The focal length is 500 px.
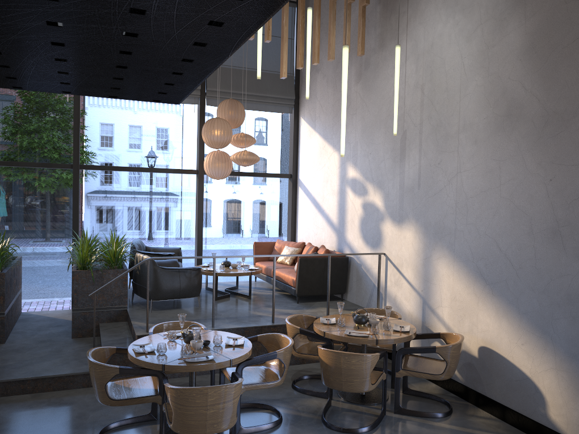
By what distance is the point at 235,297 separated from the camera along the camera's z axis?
7.84m

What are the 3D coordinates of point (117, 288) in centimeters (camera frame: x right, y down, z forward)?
(-234, 97, 683)

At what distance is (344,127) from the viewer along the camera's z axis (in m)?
4.65

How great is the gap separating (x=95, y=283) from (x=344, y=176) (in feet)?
13.1

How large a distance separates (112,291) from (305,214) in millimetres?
3853

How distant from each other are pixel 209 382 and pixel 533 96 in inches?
175

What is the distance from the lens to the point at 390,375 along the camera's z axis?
6.06 meters

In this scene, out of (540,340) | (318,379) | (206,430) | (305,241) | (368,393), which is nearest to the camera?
(206,430)

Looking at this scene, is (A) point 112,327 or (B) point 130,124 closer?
(A) point 112,327

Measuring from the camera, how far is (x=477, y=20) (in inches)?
208

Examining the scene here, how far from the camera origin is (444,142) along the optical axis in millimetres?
5739

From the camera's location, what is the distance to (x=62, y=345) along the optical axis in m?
6.35

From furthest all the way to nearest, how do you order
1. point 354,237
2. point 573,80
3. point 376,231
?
point 354,237 → point 376,231 → point 573,80

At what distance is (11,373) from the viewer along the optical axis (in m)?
5.31

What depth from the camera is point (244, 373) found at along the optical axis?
478 cm

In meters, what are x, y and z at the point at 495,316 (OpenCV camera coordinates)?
(2.05, 0.99, 5.01)

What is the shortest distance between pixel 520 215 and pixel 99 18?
4792 millimetres

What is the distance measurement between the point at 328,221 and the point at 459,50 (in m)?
3.68

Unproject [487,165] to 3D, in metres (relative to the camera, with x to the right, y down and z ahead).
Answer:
(2.01, -0.53, 5.13)

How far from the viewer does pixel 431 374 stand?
4882mm

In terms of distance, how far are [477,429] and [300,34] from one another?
16.6 ft

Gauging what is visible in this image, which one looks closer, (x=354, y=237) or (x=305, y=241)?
(x=354, y=237)

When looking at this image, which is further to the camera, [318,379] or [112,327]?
[112,327]
